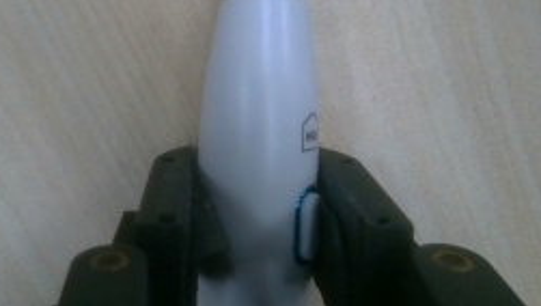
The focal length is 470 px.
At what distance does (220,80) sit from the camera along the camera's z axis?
8.1 cm

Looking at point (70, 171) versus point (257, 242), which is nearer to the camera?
point (257, 242)

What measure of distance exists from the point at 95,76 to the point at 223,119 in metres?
0.04

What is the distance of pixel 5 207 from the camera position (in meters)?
0.10

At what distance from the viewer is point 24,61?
9.8cm

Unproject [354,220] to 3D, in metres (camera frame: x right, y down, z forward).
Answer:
(0.013, 0.011, 0.078)

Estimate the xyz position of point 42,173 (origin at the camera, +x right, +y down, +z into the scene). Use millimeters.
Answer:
(-54, 5, 104)

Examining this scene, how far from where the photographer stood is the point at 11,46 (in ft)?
0.32

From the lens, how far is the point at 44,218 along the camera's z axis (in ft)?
0.35

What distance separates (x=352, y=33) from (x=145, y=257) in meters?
0.07

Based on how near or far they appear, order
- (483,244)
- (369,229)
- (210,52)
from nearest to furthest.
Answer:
(369,229)
(210,52)
(483,244)

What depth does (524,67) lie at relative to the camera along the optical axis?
0.12 metres

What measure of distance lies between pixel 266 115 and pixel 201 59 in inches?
1.24

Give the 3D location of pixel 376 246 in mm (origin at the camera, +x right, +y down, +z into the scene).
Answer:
(16, 14, 75)

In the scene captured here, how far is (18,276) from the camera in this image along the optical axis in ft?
0.36

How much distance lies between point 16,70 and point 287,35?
62 mm

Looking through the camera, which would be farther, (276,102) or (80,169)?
(80,169)

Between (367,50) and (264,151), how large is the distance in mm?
42

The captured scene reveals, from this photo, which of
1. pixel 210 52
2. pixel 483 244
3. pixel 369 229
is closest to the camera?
pixel 369 229

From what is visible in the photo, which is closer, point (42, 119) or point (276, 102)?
point (276, 102)

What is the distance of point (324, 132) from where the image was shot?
112 mm

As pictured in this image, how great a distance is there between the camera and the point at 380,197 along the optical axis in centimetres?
8.2
